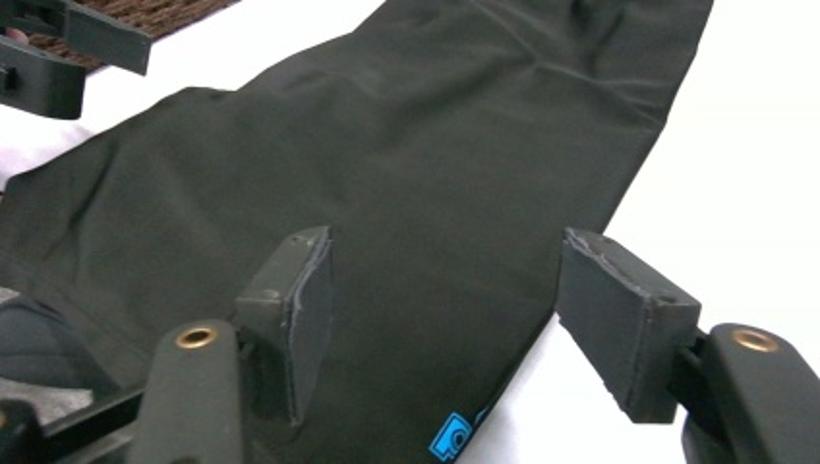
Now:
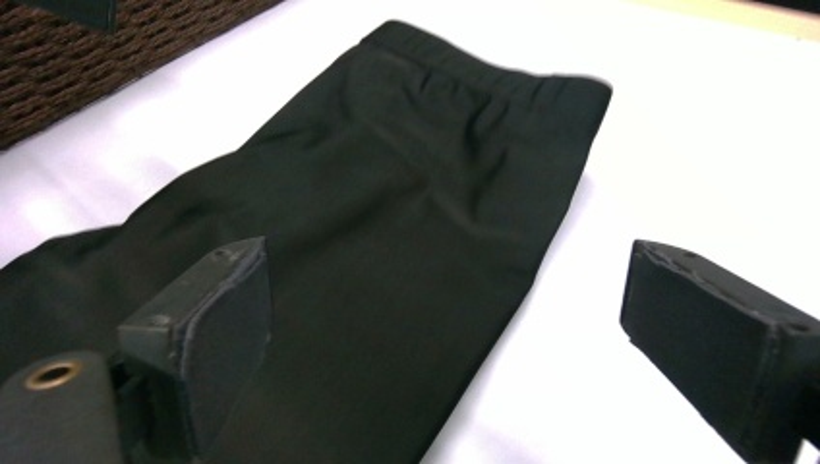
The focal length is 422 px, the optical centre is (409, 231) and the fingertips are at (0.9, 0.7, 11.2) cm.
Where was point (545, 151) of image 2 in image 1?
[667, 4]
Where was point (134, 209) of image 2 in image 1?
[259, 73]
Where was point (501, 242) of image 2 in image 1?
[625, 92]
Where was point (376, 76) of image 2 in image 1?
out of view
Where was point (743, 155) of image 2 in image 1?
out of view
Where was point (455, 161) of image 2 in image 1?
[565, 31]
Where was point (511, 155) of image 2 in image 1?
[628, 15]
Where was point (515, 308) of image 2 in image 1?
[650, 145]
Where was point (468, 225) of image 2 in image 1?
[587, 82]
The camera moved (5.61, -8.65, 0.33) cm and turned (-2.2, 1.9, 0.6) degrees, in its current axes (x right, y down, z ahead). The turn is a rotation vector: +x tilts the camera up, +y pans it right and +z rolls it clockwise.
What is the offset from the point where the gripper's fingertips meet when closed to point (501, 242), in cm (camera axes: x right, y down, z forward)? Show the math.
Same point in image 1: (625, 92)
Lens distortion: small
Corrected for the turn = (625, 92) rotated by (2.2, -1.9, -0.6) degrees = (609, 74)
Parallax in y = 74 - 242 = -168 px
Pixels from centre = 74 - 231 = -157 px
Depth = (focal length · move down - pixels from centre · move ahead) / parallax = (422 · (-8.65) - (-157) · 0.33) / (-168) = (-3650.3 - (-51.81)) / (-168) = -3598.49 / (-168) = 21.4 cm
Right of the camera = (x - centre x) · depth / focal length = (501 - 409) · 21.4 / 422 = 4.7 cm
Down from the camera = (y - centre y) · depth / focal length = (242 - 231) · 21.4 / 422 = 0.6 cm
From the fingertips = (right, down, depth) - fingertips = (4.7, 0.6, 21.4) - (0.9, 0.7, 11.2) = (3.8, -0.1, 10.2) cm
Between the fingers? no
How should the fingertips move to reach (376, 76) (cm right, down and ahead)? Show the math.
Same point in image 1: out of view, so can't triangulate
Estimated depth ≈ 26.8 cm
Right of the camera = (x - centre x) · depth / focal length = (376 - 409) · 26.8 / 422 = -2.1 cm
Down from the camera = (y - centre y) · depth / focal length = (76 - 231) · 26.8 / 422 = -9.8 cm
From the fingertips = (right, down, depth) - fingertips = (-2.1, -9.8, 26.8) - (0.9, 0.7, 11.2) = (-3.0, -10.5, 15.6) cm
Between the fingers? no
